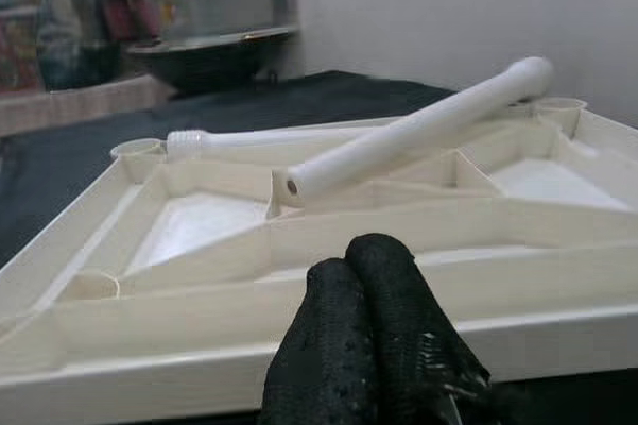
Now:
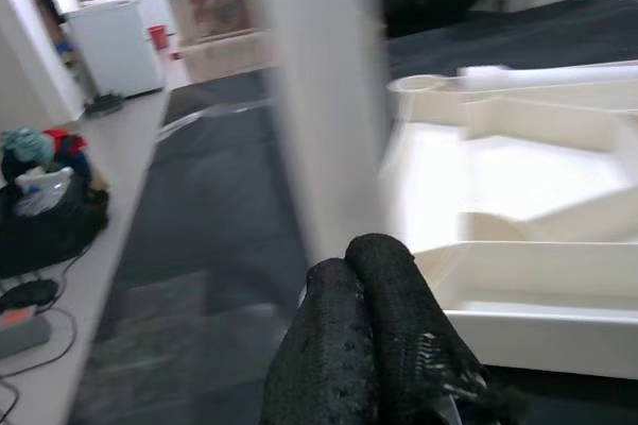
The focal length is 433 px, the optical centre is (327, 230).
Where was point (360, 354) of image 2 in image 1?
on the gripper
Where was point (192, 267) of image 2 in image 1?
out of view
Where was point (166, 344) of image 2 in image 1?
out of view
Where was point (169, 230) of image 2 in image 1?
out of view
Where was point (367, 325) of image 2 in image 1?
on the gripper
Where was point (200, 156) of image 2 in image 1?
out of view
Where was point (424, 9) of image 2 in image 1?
[206, 72]
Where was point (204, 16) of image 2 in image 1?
out of view
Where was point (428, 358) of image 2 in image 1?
on the gripper
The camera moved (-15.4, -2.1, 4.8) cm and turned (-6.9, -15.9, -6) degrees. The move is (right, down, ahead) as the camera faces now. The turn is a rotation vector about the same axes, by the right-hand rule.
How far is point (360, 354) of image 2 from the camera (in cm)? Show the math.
Same point in image 1: it moves with the camera, so can't triangulate
Depth ≈ 6.1 cm
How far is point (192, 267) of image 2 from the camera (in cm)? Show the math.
Same point in image 1: out of view, so can't triangulate
Depth ≈ 30.2 cm
